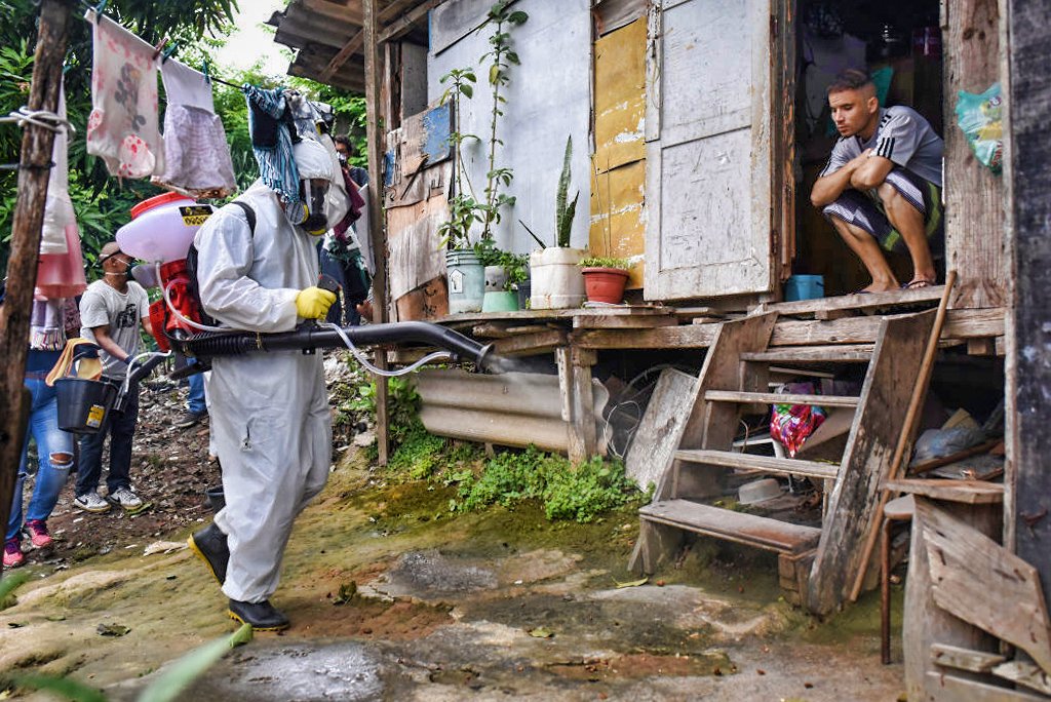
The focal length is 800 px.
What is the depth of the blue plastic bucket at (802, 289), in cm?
464.1
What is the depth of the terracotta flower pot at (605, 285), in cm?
525.0
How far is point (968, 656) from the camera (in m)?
2.35
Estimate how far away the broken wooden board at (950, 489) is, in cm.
256.8
